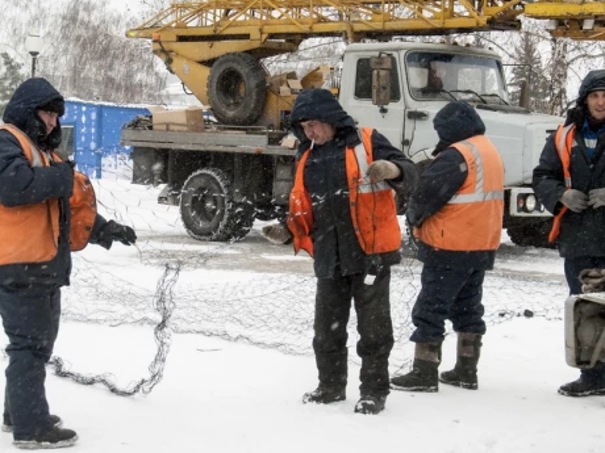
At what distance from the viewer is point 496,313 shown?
7.70 metres

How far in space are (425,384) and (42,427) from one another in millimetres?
2113

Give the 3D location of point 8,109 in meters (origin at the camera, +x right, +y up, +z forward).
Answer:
(-1.27, 0.51, 4.32)

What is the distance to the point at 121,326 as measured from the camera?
22.9 ft

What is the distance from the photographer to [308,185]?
501cm

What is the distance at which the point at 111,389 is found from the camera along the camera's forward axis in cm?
526

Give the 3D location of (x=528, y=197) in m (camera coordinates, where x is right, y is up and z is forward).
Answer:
(2.35, 0.30, 10.47)

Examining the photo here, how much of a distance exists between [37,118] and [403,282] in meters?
5.48

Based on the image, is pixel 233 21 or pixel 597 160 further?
pixel 233 21

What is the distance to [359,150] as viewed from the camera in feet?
16.1

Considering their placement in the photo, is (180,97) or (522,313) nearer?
(522,313)

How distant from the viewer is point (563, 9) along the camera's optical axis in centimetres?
1092

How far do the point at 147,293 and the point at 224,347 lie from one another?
2.15 m

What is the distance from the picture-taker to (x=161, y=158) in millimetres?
13941

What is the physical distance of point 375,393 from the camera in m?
4.97

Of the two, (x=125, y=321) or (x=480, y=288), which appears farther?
(x=125, y=321)

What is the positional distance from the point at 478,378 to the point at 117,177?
15.3 m

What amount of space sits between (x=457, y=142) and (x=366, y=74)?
5993 millimetres

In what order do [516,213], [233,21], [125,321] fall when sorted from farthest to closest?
1. [233,21]
2. [516,213]
3. [125,321]

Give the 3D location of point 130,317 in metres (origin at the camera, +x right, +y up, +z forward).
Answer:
(-1.24, -0.66, 7.22)

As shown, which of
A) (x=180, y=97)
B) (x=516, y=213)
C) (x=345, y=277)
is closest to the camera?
(x=345, y=277)

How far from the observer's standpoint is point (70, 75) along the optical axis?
45.5 m

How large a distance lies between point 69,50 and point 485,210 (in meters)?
42.7
